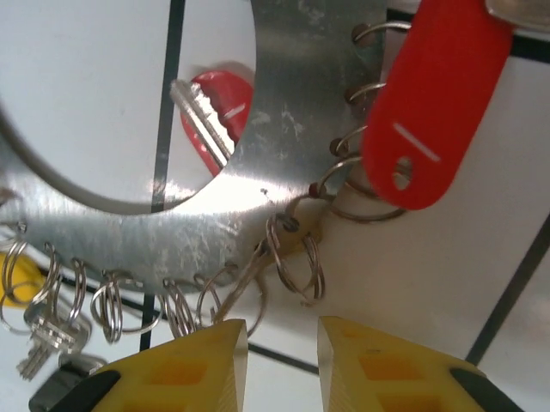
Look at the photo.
> If the red key near [426, 115] were nudged away from the picture's centre line, which way would it travel, right or left?
right
> After rotating the image a quarter turn to the right, would the silver key near [52, 336] sit above or below the red key near [426, 115]?
above
> Would you be wrong to say the silver key near [52, 336] is in neither the centre nor the right of the picture?
no
> Would the silver key near [52, 336] need a longer hook than the red key near [426, 115] to pull it in to the camera?
yes
> If you slide a card upward over the picture from the bottom, which of the red key near [426, 115] or the silver key near [52, 336] disappears later?
the red key
